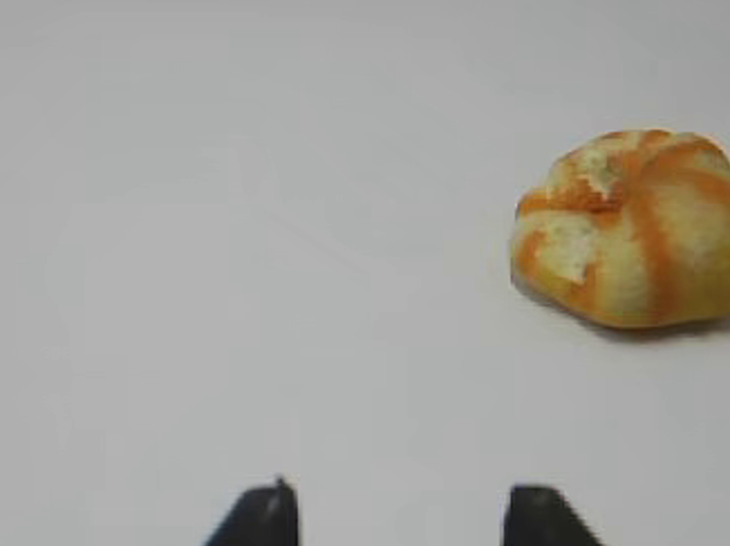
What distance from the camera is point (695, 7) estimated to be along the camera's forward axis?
56.0cm

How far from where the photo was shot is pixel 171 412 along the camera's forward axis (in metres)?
0.394

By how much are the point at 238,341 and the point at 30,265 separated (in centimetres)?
9.9

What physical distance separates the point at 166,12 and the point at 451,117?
0.172 meters

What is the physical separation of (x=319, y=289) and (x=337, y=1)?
0.683 ft

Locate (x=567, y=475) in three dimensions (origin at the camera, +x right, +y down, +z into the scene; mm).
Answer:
(68, 68, 369)

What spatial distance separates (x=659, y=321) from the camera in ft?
1.300

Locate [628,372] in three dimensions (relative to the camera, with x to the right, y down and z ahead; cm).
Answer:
(9.5, 3.6, 39.7)

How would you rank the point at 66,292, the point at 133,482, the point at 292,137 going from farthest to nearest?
the point at 292,137, the point at 66,292, the point at 133,482

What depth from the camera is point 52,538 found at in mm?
362

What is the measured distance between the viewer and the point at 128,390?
40.2 cm

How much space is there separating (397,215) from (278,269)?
0.056m

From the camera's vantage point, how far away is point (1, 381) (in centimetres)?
40.8

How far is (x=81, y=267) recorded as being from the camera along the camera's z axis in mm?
447

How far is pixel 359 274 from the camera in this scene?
0.437 metres

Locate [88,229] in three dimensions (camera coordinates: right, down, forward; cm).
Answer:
(-11.6, -1.8, 46.2)

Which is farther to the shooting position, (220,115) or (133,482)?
(220,115)

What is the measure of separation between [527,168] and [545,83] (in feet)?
0.210

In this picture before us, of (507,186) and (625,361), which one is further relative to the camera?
(507,186)

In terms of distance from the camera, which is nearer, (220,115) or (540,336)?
(540,336)

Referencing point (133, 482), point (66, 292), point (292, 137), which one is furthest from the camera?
point (292, 137)

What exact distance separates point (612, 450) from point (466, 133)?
17.7 cm

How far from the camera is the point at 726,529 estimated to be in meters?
0.352
